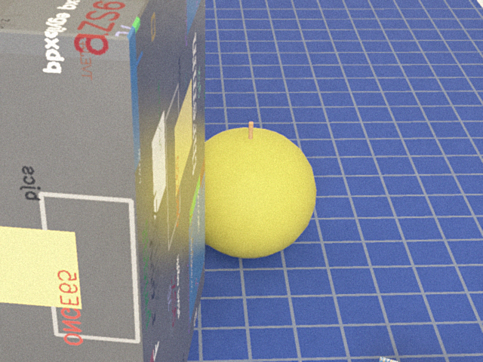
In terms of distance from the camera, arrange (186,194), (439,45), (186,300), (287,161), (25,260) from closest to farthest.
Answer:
(25,260)
(186,194)
(186,300)
(287,161)
(439,45)

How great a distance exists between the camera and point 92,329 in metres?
0.33

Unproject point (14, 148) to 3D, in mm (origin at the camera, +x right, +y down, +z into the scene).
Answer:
(-72, -10, 294)

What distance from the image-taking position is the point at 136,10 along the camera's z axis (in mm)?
288

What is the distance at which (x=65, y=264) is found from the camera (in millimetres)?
317

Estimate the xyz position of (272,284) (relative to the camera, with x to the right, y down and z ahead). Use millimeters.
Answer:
(18, 60, 529)

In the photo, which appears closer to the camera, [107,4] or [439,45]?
[107,4]

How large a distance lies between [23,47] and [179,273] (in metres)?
0.17

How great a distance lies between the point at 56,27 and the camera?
0.27 m

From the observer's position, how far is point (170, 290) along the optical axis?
0.39 metres

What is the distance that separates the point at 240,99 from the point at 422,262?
0.23 m

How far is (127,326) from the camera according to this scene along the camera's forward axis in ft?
1.08

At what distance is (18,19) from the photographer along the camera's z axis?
0.28 m

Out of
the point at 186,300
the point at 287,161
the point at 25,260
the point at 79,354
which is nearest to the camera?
the point at 25,260

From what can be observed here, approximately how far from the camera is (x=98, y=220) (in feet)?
1.00

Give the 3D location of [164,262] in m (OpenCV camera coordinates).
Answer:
(-0.031, 0.033, 0.372)

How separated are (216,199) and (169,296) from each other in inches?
4.91

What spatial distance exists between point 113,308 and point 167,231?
57 mm

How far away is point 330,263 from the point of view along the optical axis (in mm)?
547

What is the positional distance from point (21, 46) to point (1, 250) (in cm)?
7.8

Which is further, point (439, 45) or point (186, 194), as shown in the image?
point (439, 45)

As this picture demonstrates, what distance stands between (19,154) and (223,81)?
1.531 ft
